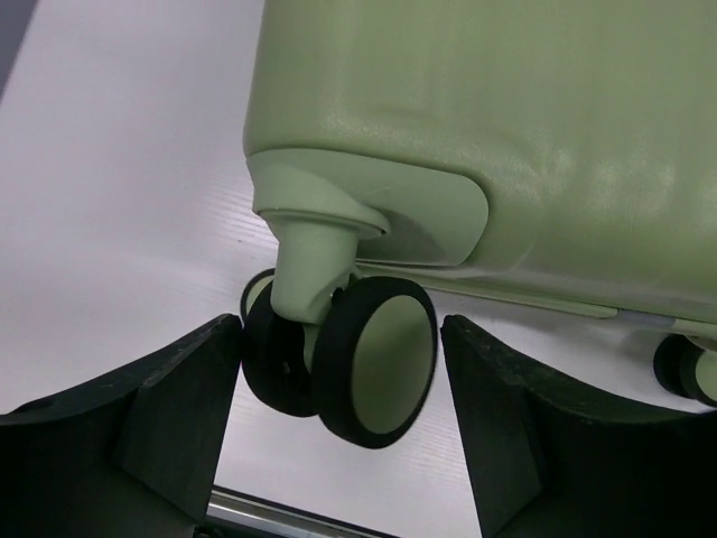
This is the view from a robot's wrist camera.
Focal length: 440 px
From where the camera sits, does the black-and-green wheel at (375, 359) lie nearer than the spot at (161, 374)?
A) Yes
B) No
B

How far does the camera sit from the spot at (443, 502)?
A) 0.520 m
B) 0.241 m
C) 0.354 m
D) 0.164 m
C

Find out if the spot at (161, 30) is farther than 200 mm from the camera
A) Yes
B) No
A

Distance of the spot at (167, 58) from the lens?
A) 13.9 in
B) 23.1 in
A

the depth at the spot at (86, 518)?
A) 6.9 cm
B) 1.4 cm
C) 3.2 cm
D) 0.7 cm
A

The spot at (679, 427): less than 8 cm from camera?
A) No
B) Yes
B

